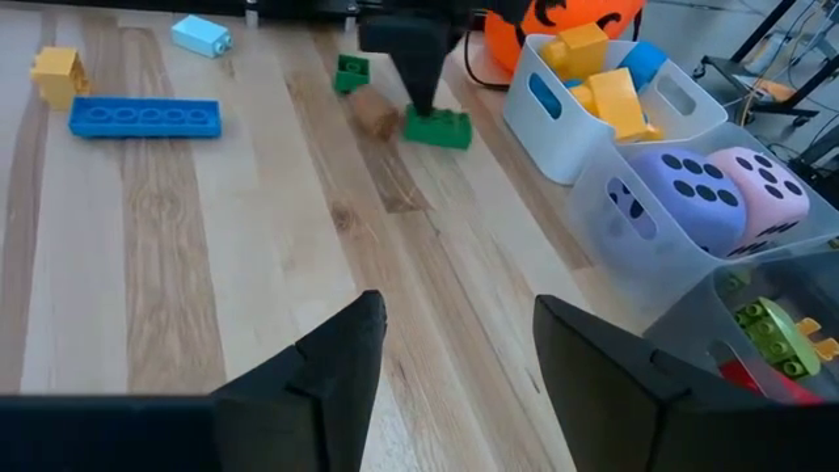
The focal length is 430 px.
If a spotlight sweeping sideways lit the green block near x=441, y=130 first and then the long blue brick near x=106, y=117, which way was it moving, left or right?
left

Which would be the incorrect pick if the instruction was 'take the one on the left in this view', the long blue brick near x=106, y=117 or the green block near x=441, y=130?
the green block

